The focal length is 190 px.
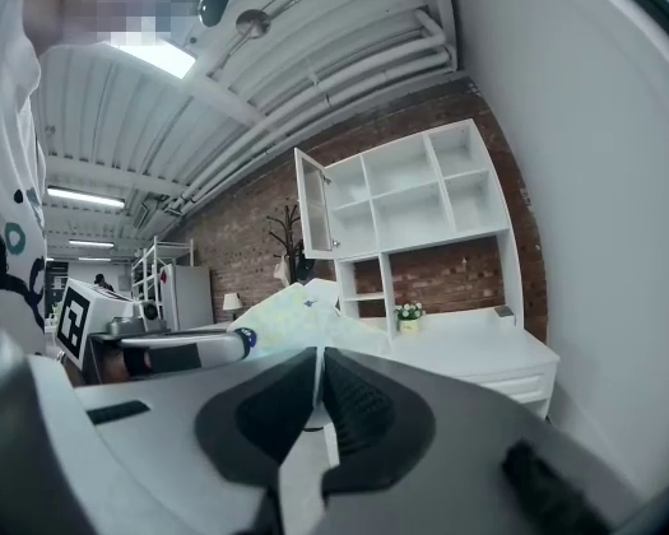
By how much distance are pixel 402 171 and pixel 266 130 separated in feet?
4.463

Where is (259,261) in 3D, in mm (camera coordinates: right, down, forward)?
(-815, -56, 1996)

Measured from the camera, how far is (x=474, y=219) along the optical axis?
3.440ft

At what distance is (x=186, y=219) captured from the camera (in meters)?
3.003

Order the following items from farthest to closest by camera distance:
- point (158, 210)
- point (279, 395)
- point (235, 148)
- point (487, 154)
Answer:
point (158, 210) → point (235, 148) → point (487, 154) → point (279, 395)

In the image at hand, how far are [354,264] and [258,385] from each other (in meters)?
1.409

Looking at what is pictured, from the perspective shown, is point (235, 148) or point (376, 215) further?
point (235, 148)

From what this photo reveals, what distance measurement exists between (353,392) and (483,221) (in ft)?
4.456

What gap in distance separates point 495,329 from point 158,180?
165.73 inches

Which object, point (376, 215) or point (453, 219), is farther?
point (376, 215)

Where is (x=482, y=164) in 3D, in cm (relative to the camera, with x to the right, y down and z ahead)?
(85.5, -56.4, 86.6)

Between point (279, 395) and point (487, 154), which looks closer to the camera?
point (279, 395)

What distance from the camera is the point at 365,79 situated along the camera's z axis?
3.554ft

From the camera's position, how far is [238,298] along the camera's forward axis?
200.3cm

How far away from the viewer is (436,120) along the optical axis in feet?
3.788

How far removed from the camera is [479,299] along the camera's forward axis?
109.4 cm

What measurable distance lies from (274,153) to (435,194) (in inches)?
65.72

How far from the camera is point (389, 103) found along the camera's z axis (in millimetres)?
1315

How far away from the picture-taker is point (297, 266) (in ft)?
4.739

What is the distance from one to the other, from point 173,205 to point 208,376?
3.603m

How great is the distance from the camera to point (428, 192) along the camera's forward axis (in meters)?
1.074

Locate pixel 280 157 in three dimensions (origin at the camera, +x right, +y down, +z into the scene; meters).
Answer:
(-0.581, -1.211, 1.867)

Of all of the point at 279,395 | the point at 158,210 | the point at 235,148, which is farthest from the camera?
the point at 158,210
